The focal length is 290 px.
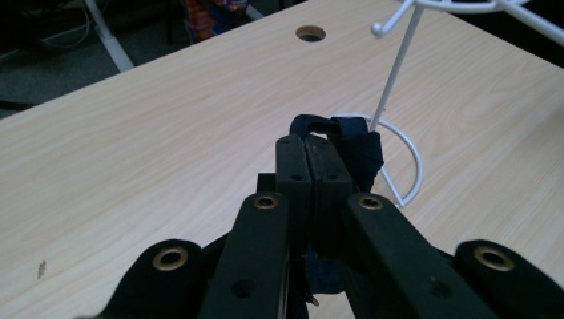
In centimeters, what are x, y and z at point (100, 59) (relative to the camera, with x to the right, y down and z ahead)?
(-94.3, -52.3, 148.7)

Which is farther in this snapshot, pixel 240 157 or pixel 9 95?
pixel 9 95

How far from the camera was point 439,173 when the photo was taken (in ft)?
1.072

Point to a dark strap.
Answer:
(355, 149)

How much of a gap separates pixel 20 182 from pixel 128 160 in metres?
0.109

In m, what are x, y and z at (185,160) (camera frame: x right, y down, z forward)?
(-0.109, 0.000, 0.326)

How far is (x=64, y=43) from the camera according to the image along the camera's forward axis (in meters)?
1.554

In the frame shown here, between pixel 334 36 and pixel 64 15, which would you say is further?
pixel 64 15

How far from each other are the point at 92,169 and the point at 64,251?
3.58 inches

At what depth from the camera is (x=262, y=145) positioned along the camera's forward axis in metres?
0.342

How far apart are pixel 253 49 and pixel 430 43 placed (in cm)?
29.3

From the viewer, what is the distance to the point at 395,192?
11.74 inches

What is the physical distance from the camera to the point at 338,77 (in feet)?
1.372

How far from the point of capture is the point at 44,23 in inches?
64.94

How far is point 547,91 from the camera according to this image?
16.34 inches

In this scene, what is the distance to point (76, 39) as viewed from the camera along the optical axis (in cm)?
157.8

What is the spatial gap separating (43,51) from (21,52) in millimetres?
99

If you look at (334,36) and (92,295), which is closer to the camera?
(92,295)
